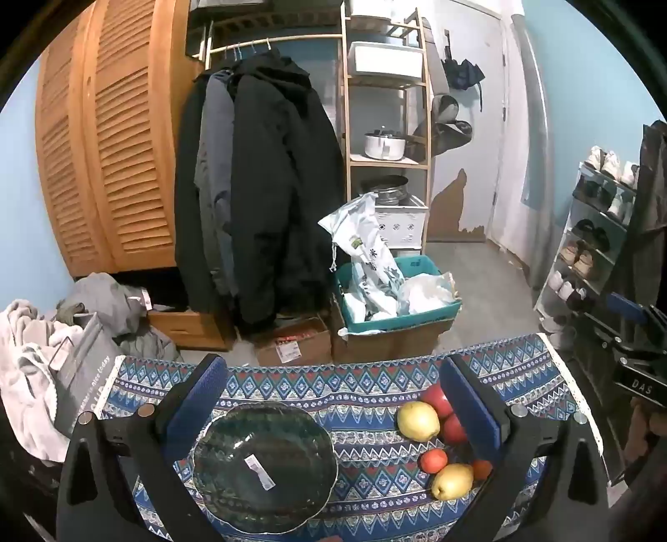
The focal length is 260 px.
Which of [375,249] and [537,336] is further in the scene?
[375,249]

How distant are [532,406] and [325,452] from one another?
45.6 cm

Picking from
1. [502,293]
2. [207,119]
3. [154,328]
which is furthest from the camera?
[502,293]

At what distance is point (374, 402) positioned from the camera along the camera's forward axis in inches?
17.48

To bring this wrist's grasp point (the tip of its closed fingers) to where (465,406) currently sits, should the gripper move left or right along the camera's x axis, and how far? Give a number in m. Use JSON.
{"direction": "right", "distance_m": 0.052}

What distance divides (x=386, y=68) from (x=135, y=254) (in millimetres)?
1026

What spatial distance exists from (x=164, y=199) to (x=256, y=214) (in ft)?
1.08

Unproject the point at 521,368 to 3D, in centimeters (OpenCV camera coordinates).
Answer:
(45.7, 21.0, 46.7)

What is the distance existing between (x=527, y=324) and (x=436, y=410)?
3.667 ft

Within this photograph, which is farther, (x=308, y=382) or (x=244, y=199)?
(x=244, y=199)

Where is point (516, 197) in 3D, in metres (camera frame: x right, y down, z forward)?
(1.364, -0.617, 1.454)

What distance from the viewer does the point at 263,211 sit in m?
0.58

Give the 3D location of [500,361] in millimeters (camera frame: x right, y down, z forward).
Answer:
(398, 188, 487)

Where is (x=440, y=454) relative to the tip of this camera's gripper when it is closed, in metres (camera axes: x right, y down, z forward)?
(0.175, 0.246, 0.187)

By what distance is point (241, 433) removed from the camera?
38.4 cm

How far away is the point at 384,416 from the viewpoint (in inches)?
16.58

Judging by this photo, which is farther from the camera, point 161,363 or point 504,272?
point 504,272

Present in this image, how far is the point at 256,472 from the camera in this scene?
1.090 ft

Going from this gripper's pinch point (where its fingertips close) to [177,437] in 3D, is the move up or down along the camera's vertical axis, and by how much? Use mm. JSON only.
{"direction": "down", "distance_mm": 18}

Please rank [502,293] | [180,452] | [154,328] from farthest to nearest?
[502,293], [154,328], [180,452]

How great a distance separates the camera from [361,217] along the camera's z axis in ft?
2.35

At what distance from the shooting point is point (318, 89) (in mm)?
853

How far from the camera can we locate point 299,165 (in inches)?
24.16

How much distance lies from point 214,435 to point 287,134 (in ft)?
2.32

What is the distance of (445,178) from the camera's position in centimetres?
156.5

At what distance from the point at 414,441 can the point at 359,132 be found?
108.4cm

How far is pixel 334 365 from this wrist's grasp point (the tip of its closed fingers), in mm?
398
